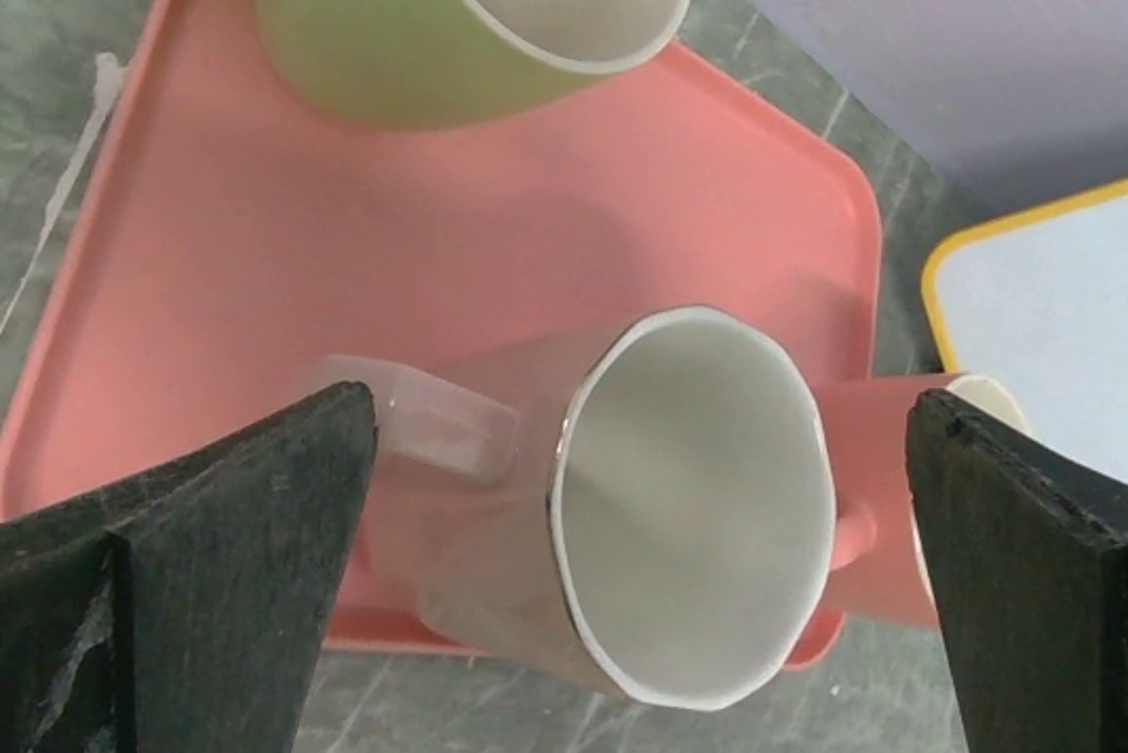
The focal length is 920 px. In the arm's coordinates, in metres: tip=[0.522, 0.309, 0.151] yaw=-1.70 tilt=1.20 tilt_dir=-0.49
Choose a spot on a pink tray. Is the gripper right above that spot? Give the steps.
Pink tray: pixel (294, 237)
Spot straight below the gripper: (554, 408)
Gap right in the picture ~ -0.013 m
Gap up in the picture ~ 0.050 m
Picture right, in the arm's axes = (cos(yaw), sin(yaw)) = (cos(-1.70), sin(-1.70)) = (-0.129, -0.992)
Picture up, in the arm's axes = (-sin(yaw), cos(yaw)) = (0.992, -0.129)
Move = gap right * picture right + gap up * picture up = -0.013 * (-0.129, -0.992) + 0.050 * (0.992, -0.129) = (0.051, 0.006) m
Target = tip + move = (0.522, 0.309) + (0.051, 0.006) = (0.573, 0.315) m
Length of the move = sqrt(0.051**2 + 0.006**2) = 0.051 m
Lined up (within 0.02 m)? 0.051 >= 0.02, so no
